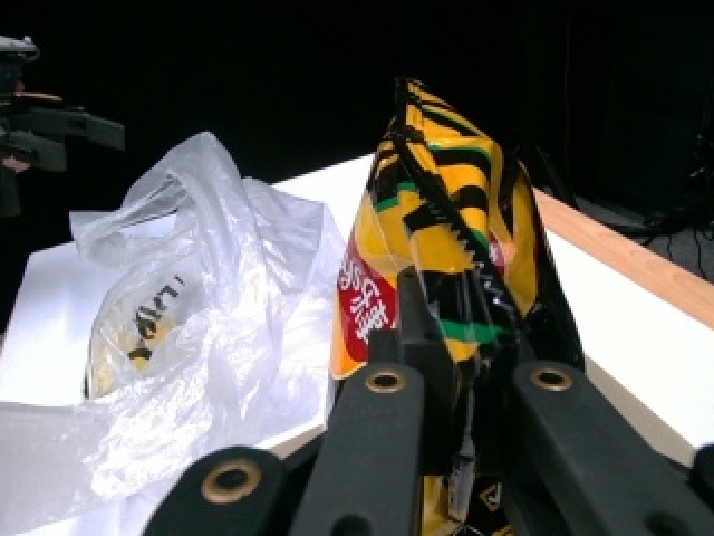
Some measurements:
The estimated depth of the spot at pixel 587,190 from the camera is 156.9 cm.
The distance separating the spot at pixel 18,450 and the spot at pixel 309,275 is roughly 17.1 cm.
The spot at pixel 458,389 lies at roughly 7.8 cm from the camera.
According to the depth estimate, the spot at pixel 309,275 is 31.6 cm from the camera.
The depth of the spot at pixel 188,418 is 22.0 cm.
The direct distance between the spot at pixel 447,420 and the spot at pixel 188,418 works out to 17.2 cm.
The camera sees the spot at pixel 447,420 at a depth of 7.8 cm.
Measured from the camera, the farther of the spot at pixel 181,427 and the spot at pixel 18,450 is the spot at pixel 181,427.
